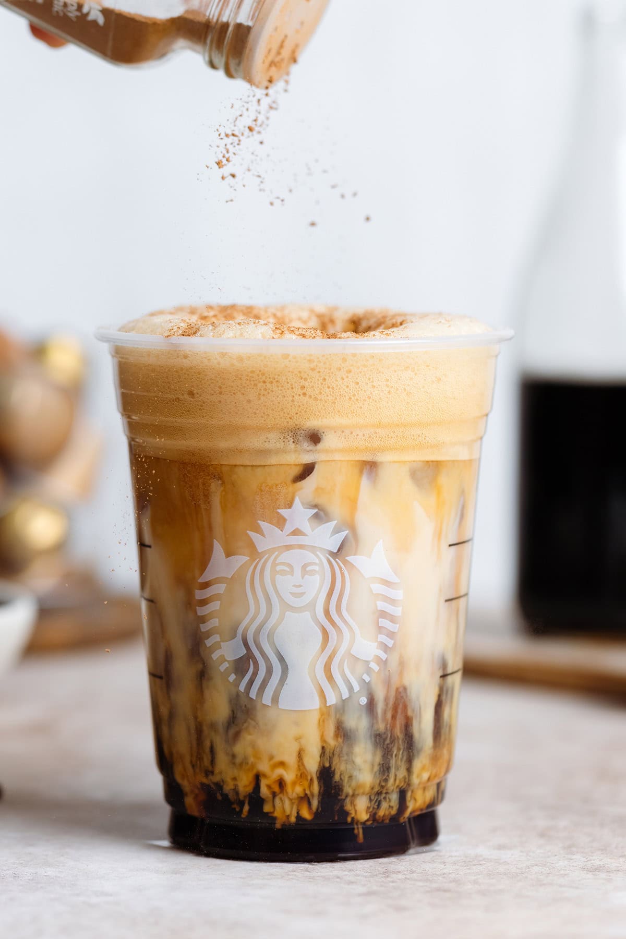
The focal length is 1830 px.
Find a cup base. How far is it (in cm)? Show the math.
Pixel: (300, 840)
Edges: (171, 840), (435, 840)
Apparent size = 435 - 171 = 264 px
Real size ~ 6.5 cm
Depth = focal length * real size / apparent size = 1830 * 6.5 / 264 = 45.1 cm
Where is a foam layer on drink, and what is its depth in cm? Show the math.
Pixel: (305, 385)
Edges: (119, 385), (491, 388)
Apparent size = sqrt((491 - 119)**2 + (388 - 385)**2) = 372 px
Real size ~ 8.7 cm
Depth = focal length * real size / apparent size = 1830 * 8.7 / 372 = 42.8 cm
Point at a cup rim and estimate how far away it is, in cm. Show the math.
Pixel: (302, 342)
Edges: (94, 334), (508, 340)
Apparent size = sqrt((508 - 94)**2 + (340 - 334)**2) = 414 px
Real size ~ 9.6 cm
Depth = focal length * real size / apparent size = 1830 * 9.6 / 414 = 42.4 cm
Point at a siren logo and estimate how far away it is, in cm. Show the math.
Pixel: (299, 614)
Edges: (197, 590), (394, 638)
Apparent size = sqrt((394 - 197)**2 + (638 - 590)**2) = 203 px
Real size ~ 4.8 cm
Depth = focal length * real size / apparent size = 1830 * 4.8 / 203 = 43.3 cm
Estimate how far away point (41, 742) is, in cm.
58.0
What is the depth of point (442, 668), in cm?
45.5
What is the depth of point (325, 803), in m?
0.440
